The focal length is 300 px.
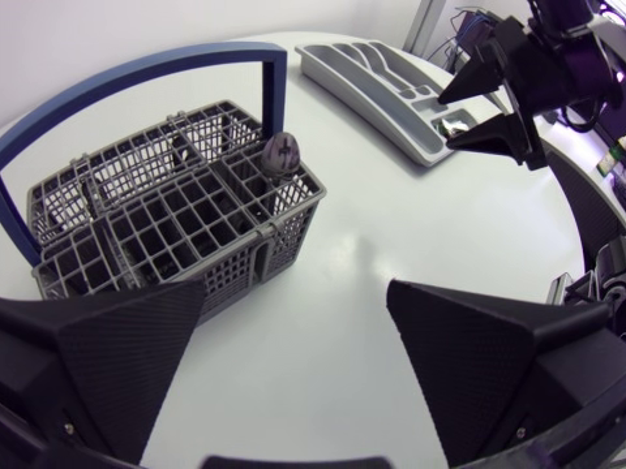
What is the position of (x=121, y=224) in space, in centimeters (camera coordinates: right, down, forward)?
(-13.2, -0.5, 17.5)

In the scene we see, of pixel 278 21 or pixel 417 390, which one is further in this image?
pixel 278 21

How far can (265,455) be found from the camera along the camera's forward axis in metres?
0.210

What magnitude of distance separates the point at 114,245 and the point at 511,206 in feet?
1.995

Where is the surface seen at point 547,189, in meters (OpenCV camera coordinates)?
(0.589, -0.098, 0.564)

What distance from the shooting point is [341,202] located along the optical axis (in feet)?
1.257

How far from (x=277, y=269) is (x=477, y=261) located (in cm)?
29.0

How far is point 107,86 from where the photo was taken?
104 mm

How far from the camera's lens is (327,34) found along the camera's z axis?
0.739m

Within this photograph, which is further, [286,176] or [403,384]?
[403,384]

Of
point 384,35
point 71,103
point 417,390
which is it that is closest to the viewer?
point 71,103

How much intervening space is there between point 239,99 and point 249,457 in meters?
0.510

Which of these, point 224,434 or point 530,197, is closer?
point 224,434

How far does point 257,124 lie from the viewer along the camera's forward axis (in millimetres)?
248

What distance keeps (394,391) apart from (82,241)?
0.999ft

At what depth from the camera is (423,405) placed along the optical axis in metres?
0.262

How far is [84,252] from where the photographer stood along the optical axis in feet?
0.510

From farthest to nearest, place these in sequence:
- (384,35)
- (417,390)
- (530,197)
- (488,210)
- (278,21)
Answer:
(384,35) > (278,21) > (530,197) > (488,210) > (417,390)

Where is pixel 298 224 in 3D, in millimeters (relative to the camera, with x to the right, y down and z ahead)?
(-12, -8, 241)

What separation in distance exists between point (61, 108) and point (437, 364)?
0.181 meters

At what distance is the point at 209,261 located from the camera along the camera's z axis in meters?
0.174

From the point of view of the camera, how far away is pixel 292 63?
0.577 metres
